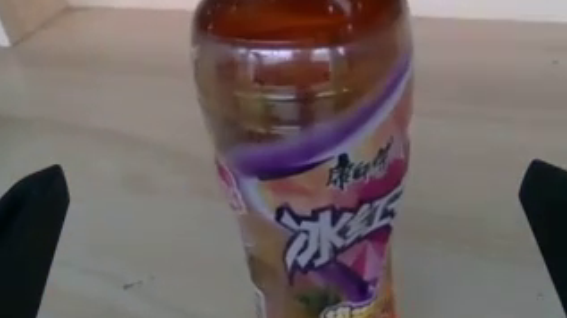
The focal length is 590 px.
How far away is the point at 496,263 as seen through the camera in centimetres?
32.6

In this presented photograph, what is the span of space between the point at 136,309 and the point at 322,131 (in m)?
0.219

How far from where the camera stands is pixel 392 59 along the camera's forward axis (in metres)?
0.150

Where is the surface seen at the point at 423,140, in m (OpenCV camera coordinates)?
(0.098, -0.012, 0.420)

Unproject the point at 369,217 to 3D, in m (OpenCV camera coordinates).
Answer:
(0.025, 0.018, 0.175)

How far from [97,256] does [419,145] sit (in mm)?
230

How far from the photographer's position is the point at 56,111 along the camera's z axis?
518 mm

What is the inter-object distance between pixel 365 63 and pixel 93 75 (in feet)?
1.524

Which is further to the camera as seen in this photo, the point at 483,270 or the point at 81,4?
the point at 81,4

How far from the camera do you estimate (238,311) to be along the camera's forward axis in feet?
1.044

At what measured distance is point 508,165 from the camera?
1.278ft

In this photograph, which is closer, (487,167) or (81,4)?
(487,167)

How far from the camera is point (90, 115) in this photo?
0.504 m

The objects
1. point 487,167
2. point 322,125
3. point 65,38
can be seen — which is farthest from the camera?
point 65,38

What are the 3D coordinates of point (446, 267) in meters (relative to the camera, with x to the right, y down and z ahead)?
(0.091, 0.061, 0.328)

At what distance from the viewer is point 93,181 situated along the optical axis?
0.427 m

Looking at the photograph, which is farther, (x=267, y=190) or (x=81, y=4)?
(x=81, y=4)

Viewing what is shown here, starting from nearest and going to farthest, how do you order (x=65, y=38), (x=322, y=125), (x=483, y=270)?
(x=322, y=125)
(x=483, y=270)
(x=65, y=38)

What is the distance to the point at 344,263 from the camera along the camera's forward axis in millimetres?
186

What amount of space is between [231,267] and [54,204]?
24.2 cm

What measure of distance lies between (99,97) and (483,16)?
35.2 centimetres

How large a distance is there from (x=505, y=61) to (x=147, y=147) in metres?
0.293

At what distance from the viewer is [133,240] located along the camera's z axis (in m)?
0.373
